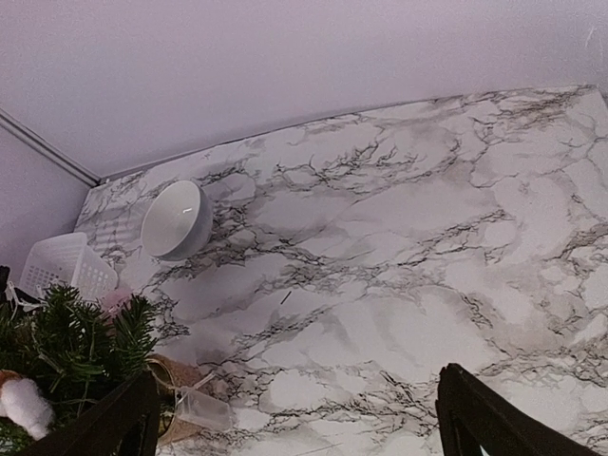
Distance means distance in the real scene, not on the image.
The vector from pixel column 261, row 340 to pixel column 74, row 141 has a length of 66.2 cm.
Pixel column 132, row 85 lies at a distance from pixel column 124, row 237 of about 29.3 cm.
Between pixel column 513, row 187 and pixel column 74, row 141, the lens is nearest to pixel column 513, row 187.
In the real scene, pixel column 415, row 85 and pixel column 513, row 187 are separated by 18.2 cm, point to point.
Given pixel column 124, row 237 and pixel column 543, row 373, the farther one from the lens is pixel column 124, row 237.
Measured from the camera, pixel column 261, row 340 is 35.4 cm away.
Of pixel column 415, row 85 and pixel column 132, row 85, the one farther from the camera is pixel column 132, row 85.
